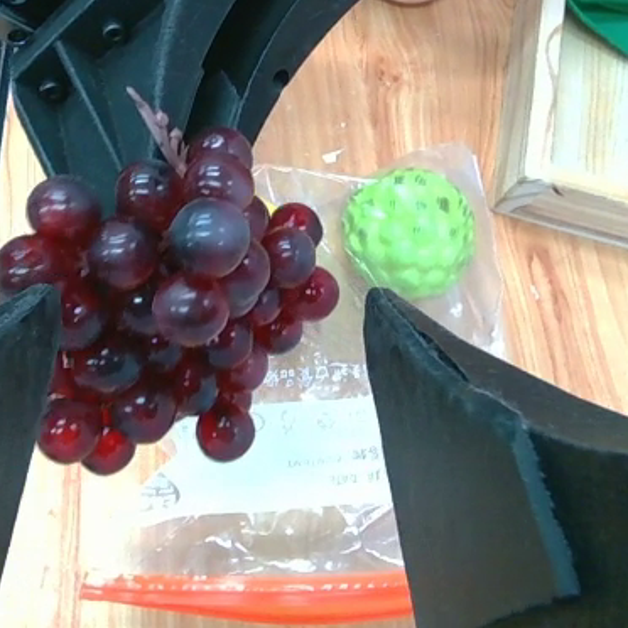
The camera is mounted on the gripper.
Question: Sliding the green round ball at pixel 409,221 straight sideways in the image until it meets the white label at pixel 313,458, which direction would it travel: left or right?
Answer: Left.

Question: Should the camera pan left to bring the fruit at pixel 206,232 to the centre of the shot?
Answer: Yes.

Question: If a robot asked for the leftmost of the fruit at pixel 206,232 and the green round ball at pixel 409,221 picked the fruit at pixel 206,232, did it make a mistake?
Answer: No.

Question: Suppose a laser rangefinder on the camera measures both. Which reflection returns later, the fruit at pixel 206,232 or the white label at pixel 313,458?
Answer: The white label.

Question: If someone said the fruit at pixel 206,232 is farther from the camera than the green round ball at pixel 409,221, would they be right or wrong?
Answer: Wrong.

